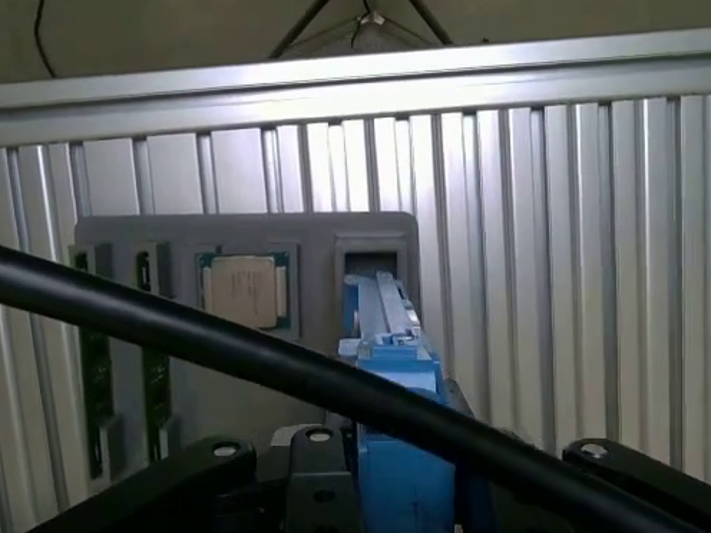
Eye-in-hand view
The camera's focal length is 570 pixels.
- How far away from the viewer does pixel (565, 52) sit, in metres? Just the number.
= 0.33
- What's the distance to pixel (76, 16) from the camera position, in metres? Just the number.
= 1.13
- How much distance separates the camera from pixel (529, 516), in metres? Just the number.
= 0.08
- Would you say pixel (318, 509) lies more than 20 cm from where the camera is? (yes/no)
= no
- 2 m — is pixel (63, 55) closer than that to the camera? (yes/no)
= yes
